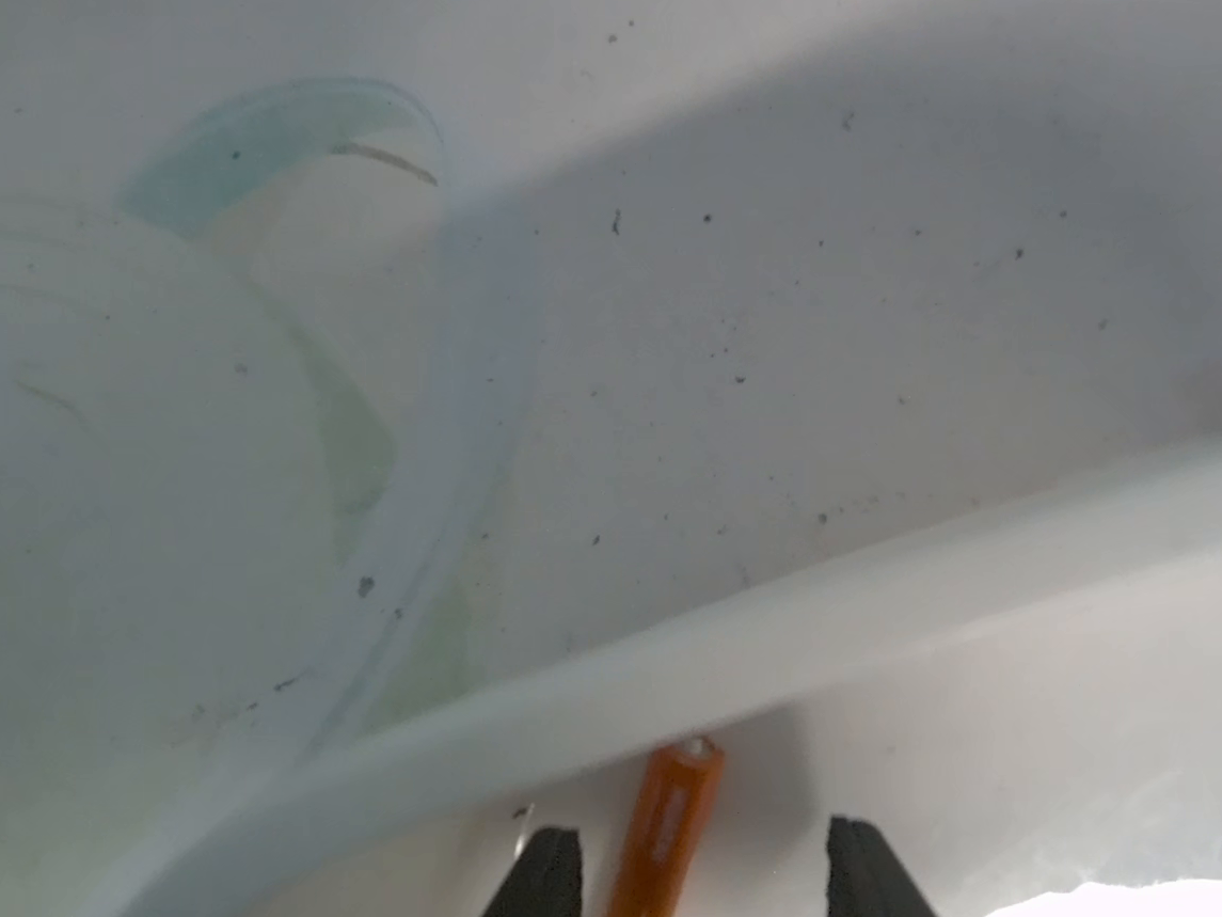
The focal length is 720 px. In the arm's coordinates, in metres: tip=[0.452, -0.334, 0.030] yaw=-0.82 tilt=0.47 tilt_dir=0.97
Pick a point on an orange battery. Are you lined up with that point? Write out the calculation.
Orange battery: pixel (685, 768)
Going straight down, the gripper lands at: (714, 788)
Error right in the image ≈ -0.004 m
Error up in the image ≈ 0.003 m
Image right, in the arm's axes = (cos(yaw), sin(yaw)) = (cos(-0.82), sin(-0.82)) = (0.682, -0.731)
Image up, in the arm's axes = (-sin(yaw), cos(yaw)) = (0.731, 0.682)
Move = error right · image right + error up · image up = -0.004 · (0.682, -0.731) + 0.003 · (0.731, 0.682) = (-0.001, 0.005) m
Goal = tip + move = (0.452, -0.334) + (-0.001, 0.005) = (0.451, -0.329) m
Distance to move = √((-0.001)² + 0.005²) = 0.005 m
Lined up (within 0.02 m)? 0.005 < 0.02, so yes
